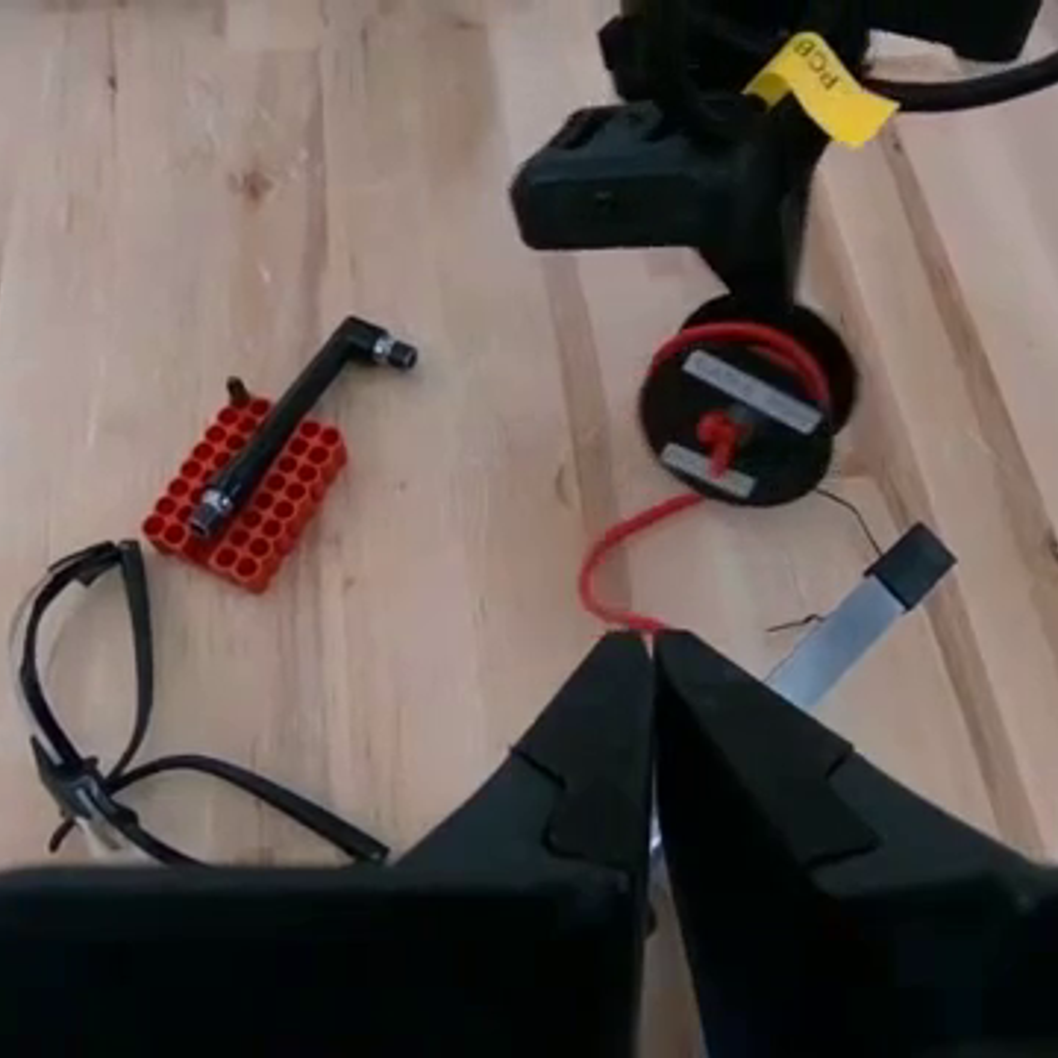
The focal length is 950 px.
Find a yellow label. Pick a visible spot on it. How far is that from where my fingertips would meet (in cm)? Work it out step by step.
Where the fingertips would meet: at (647, 682), depth ~ 10.9 cm
Yellow label: at (809, 80), depth ~ 23.6 cm
Forward = object depth - fingertip depth = 23.6 - 10.9 = 12.7 cm
Right of the fingertips ~ 5.3 cm
Down from the fingertips ~ -12.8 cm
Total distance = sqrt(forward**2 + right**2 + down**2) = sqrt(12.7**2 + 5.3**2 + (-12.8)**2) = 18.8 cm
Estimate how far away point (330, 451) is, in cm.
34.1
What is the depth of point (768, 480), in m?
0.33
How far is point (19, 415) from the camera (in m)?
0.36
